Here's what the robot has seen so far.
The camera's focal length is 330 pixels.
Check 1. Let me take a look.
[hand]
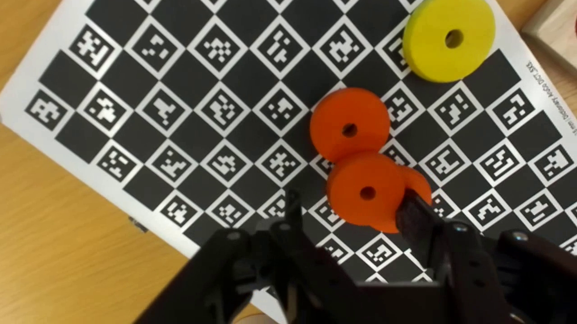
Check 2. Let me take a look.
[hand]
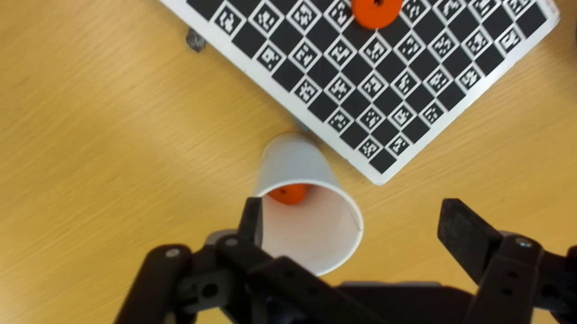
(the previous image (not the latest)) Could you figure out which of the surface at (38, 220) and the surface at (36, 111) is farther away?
The surface at (38, 220).
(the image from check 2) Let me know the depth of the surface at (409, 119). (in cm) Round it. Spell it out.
Twenty-nine centimetres.
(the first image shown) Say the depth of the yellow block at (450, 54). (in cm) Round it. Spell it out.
Fourteen centimetres.
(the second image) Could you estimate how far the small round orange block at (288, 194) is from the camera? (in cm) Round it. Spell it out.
Thirty-two centimetres.
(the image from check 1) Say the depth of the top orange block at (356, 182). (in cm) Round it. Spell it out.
Fifteen centimetres.
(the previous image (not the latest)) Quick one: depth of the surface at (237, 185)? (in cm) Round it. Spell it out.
Eighteen centimetres.
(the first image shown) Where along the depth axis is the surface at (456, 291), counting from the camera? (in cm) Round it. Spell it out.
Eight centimetres.
